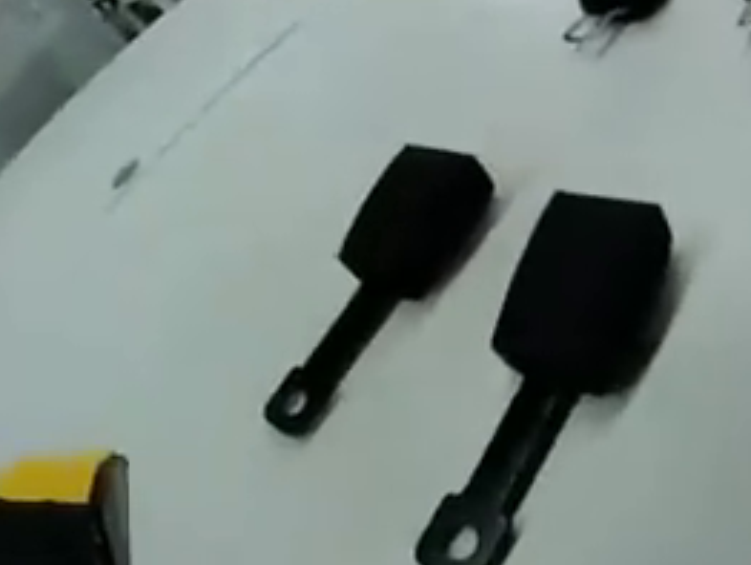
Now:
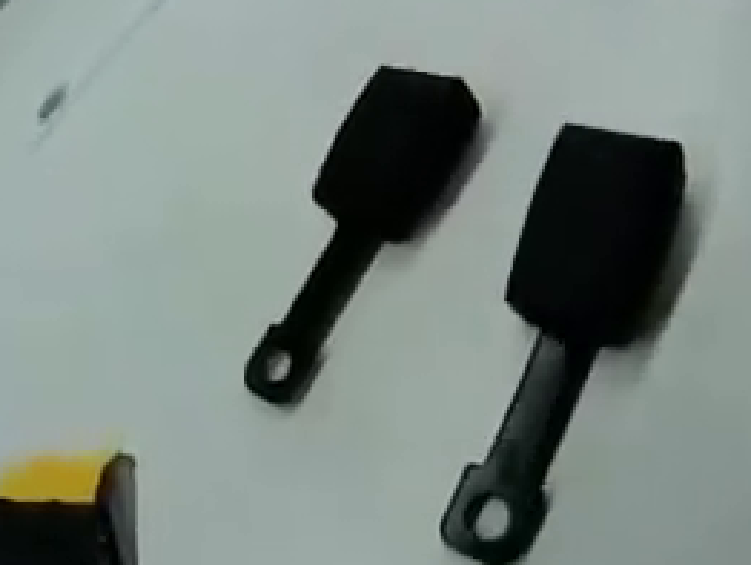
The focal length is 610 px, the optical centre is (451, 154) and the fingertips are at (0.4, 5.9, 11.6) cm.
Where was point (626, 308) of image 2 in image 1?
[605, 354]
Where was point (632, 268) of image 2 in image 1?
[612, 317]
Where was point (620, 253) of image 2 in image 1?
[600, 304]
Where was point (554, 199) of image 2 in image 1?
[542, 257]
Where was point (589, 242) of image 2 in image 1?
[567, 295]
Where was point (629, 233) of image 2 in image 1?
[609, 287]
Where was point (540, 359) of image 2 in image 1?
[521, 402]
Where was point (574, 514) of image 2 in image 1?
[543, 544]
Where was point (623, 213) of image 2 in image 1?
[604, 269]
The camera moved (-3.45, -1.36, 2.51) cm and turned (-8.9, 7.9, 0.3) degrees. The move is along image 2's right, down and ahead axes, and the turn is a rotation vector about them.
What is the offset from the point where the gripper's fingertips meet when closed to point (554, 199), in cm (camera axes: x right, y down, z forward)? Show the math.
Same point in image 1: (542, 257)
Lens distortion: small
Corrected for the turn = (542, 257) rotated by (8.9, -7.9, -0.3) degrees = (457, 160)
Parallax in x = 457 - 554 = -97 px
Pixels from centre = 457 - 451 = 6 px
Depth = (focal length * move right - pixels from centre * move ahead) / parallax = (610 * (-3.45) - 6 * 2.51) / (-97) = (-2104.5 - 15.06) / (-97) = -2119.56 / (-97) = 21.9 cm
Right of the camera = (x - centre x) * depth / focal length = (554 - 451) * 21.9 / 610 = 3.7 cm
Down from the camera = (y - centre y) * depth / focal length = (199 - 154) * 21.9 / 610 = 1.6 cm
From the fingertips = (right, down, depth) - fingertips = (3.7, 1.6, 21.9) - (0.4, 5.9, 11.6) = (3.3, -4.3, 10.3) cm
Between the fingers? no
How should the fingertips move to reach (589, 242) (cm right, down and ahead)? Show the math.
Same point in image 1: (567, 295)
Lens distortion: small
Corrected for the turn = (567, 295) rotated by (8.9, -7.9, -0.3) degrees = (480, 196)
Parallax in x = 480 - 589 = -109 px
Pixels from centre = 480 - 451 = 29 px
Depth = (focal length * move right - pixels from centre * move ahead) / parallax = (610 * (-3.45) - 29 * 2.51) / (-109) = (-2104.5 - 72.79) / (-109) = -2177.29 / (-109) = 20.0 cm
Right of the camera = (x - centre x) * depth / focal length = (589 - 451) * 20.0 / 610 = 4.5 cm
Down from the camera = (y - centre y) * depth / focal length = (242 - 154) * 20.0 / 610 = 2.9 cm
From the fingertips = (right, down, depth) - fingertips = (4.5, 2.9, 20.0) - (0.4, 5.9, 11.6) = (4.1, -3.0, 8.4) cm
Between the fingers? no
